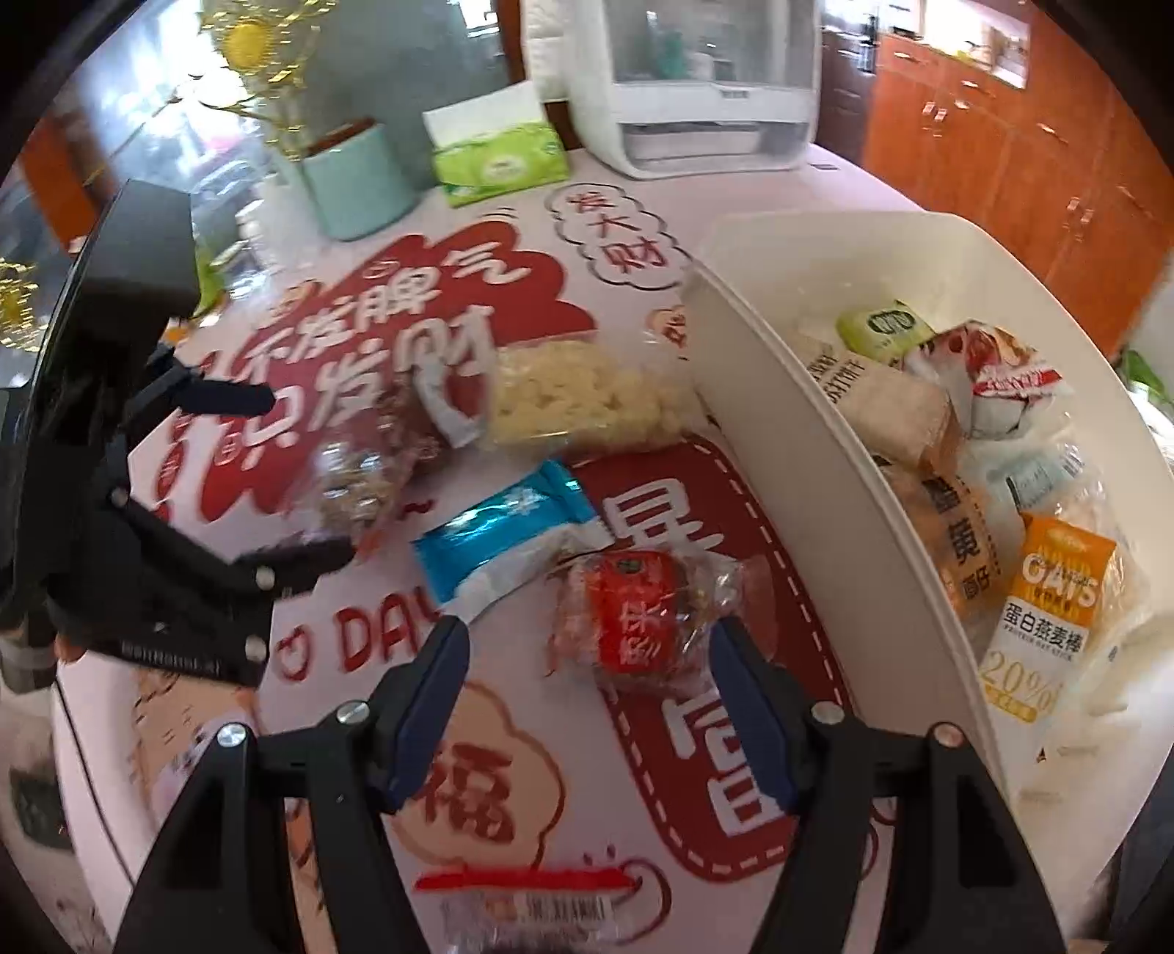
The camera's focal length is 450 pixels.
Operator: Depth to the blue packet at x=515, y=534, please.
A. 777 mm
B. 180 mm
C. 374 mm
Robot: B. 180 mm
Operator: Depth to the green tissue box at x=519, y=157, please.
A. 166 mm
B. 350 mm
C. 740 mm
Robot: B. 350 mm
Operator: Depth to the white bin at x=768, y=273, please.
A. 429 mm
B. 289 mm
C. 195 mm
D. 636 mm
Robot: C. 195 mm
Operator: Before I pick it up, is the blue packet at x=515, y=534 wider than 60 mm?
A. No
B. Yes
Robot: A. No
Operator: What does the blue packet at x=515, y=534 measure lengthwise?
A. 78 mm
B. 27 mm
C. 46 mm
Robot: A. 78 mm
